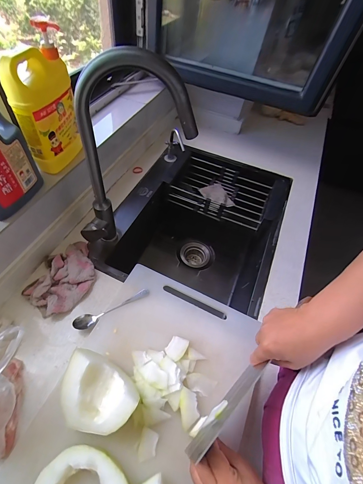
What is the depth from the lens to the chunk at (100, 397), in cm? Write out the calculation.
Edge pixels: (95, 351), (95, 434)
Actual size parallel to the image plane: about 13.8 cm
Size in the image = 434 - 351 = 83 px
Focal length: about 240 px
Distance = focal length * actual size / size in the image = 240 * 13.8 / 83 = 39.9 cm
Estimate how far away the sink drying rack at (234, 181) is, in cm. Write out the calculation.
Edge pixels: (175, 178), (284, 209)
Actual size parallel to the image plane: about 38.6 cm
Size in the image = sqrt((284 - 175)^2 + (209 - 178)^2) = 113 px
Distance = focal length * actual size / size in the image = 240 * 38.6 / 113 = 82.0 cm
